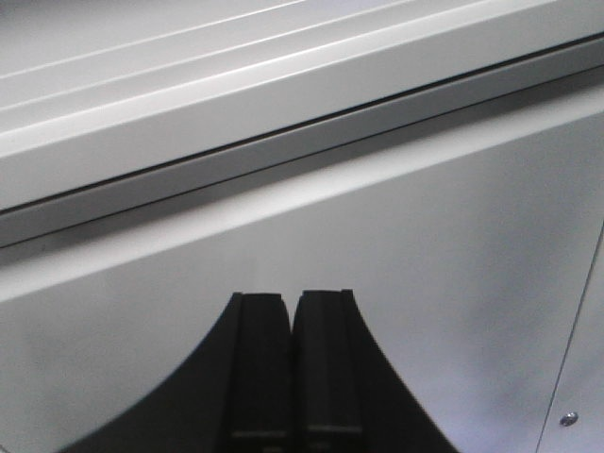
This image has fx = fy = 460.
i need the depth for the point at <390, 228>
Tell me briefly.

From the lens, the point at <390, 228> is about 270 mm away.

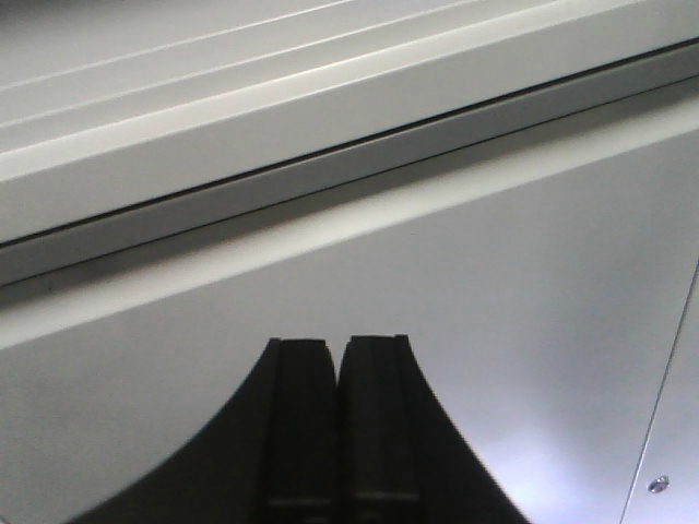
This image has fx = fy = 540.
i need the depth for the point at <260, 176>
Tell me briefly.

From the lens, the point at <260, 176> is about 215 mm away.

